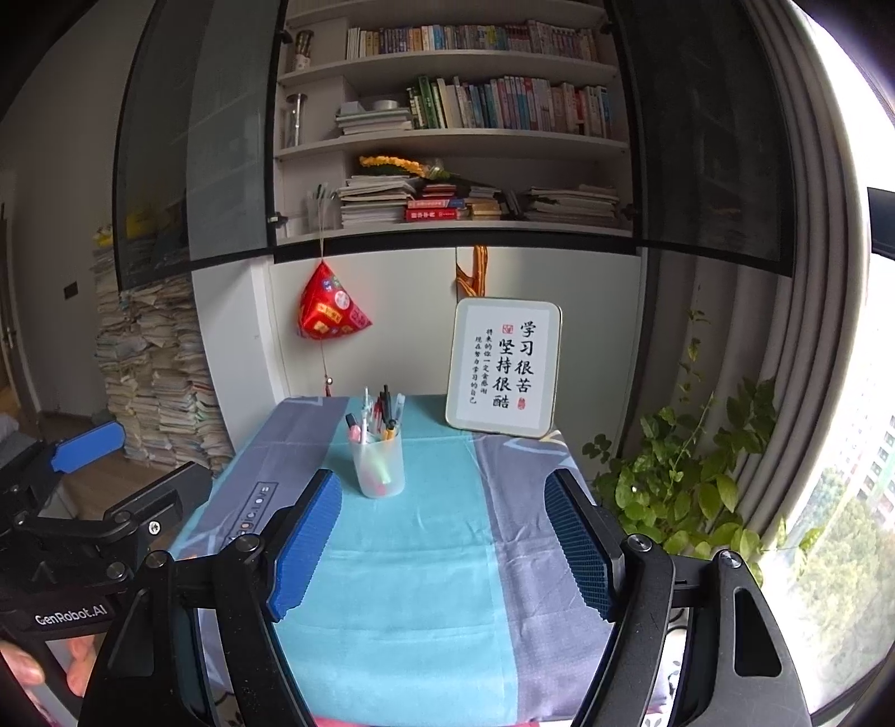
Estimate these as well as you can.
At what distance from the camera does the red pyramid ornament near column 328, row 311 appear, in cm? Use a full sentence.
Measured from the camera, the red pyramid ornament near column 328, row 311 is 77.2 cm away.

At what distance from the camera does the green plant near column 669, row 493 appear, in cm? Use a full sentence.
Measured from the camera, the green plant near column 669, row 493 is 55.1 cm away.

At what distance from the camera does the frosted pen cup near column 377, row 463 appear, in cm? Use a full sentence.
Measured from the camera, the frosted pen cup near column 377, row 463 is 43.8 cm away.

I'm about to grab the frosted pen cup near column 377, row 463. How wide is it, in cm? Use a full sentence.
The real width of the frosted pen cup near column 377, row 463 is roughly 6.7 cm.

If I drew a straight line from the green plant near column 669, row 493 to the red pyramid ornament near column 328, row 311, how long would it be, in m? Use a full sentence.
The segment joining the green plant near column 669, row 493 and the red pyramid ornament near column 328, row 311 has a length of 0.847 m.

